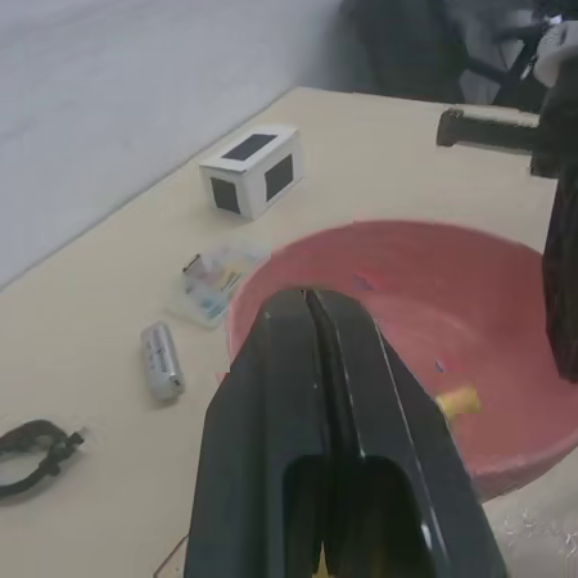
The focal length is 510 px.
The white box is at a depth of 53.3 centimetres.
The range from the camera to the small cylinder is 38.4 centimetres.
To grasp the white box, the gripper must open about 8.6 centimetres.
